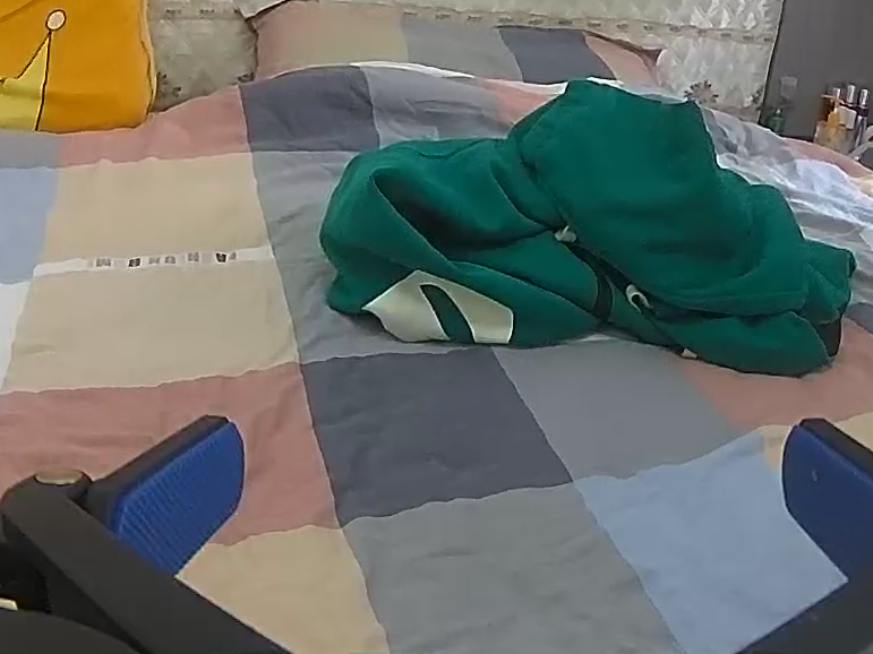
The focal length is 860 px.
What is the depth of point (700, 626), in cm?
46.7
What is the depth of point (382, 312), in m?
0.744
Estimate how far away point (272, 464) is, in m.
0.559
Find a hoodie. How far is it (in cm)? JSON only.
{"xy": [591, 227], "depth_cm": 80.8}
